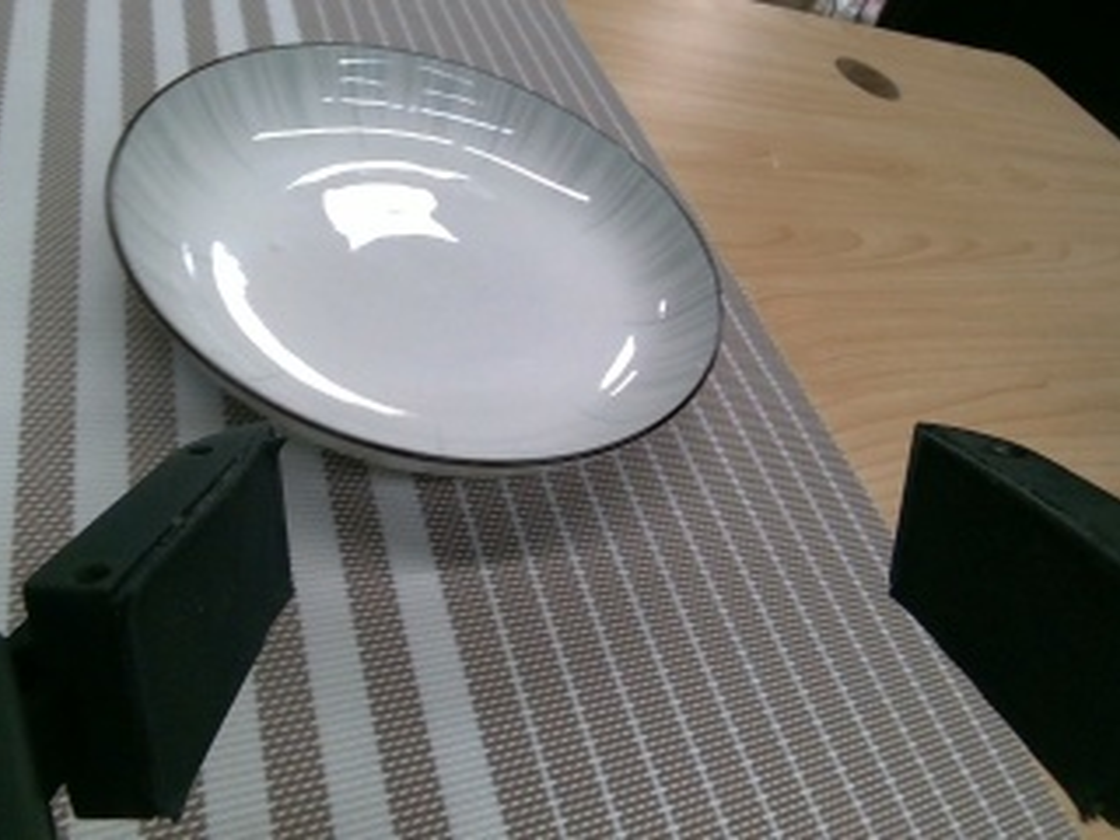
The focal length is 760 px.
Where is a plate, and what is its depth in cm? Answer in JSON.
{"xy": [425, 264], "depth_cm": 25.2}
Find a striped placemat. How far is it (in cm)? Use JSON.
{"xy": [593, 652], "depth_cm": 18.8}
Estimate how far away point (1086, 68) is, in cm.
120.7
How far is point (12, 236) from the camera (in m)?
0.209
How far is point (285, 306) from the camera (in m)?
0.224
